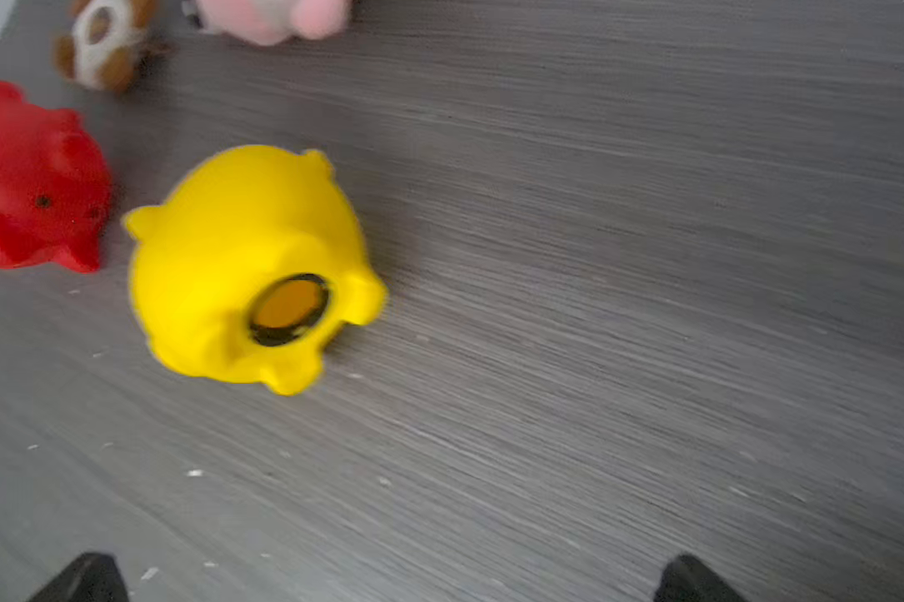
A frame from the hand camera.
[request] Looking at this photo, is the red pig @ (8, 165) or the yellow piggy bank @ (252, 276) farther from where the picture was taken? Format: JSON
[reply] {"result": "red pig"}
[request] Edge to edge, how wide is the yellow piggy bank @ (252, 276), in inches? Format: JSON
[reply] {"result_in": 4.2}
